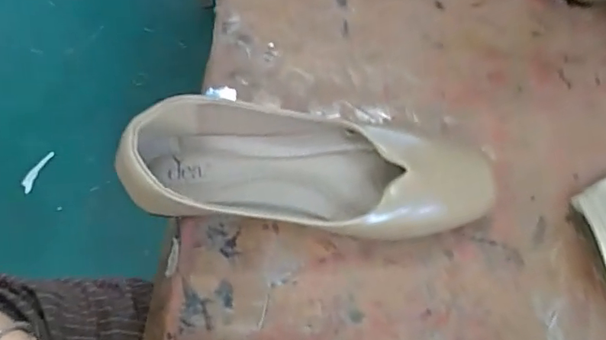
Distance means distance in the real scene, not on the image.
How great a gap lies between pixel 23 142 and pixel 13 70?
0.246 meters

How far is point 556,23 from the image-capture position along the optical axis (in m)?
0.426

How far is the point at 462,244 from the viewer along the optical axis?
1.150 feet

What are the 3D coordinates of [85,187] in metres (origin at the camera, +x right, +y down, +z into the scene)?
(-0.501, 0.041, 1.168)

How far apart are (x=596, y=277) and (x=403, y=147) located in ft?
0.506

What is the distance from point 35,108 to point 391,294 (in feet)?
3.789

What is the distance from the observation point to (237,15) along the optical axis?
16.94 inches

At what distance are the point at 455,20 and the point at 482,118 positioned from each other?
0.093m

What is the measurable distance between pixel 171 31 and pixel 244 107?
40.63 inches

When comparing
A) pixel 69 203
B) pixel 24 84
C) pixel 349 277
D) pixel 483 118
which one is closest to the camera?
pixel 349 277

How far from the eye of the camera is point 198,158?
1.200ft

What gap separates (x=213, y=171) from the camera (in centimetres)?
36.3

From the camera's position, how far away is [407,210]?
1.095 ft

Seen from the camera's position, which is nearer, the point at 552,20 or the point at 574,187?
the point at 574,187

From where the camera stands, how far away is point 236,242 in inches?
13.89

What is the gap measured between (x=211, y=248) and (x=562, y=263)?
0.238 metres

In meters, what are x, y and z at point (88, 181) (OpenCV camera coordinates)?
(-0.495, 0.026, 1.172)

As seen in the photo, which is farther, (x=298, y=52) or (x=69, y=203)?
(x=69, y=203)

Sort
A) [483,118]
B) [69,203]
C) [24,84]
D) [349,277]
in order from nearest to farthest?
[349,277], [483,118], [69,203], [24,84]

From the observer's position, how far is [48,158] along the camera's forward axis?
1.154 m

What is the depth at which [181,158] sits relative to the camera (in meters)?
0.369

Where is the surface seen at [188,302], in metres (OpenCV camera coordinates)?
(-0.076, 0.088, 0.339)

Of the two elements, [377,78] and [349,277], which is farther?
[377,78]
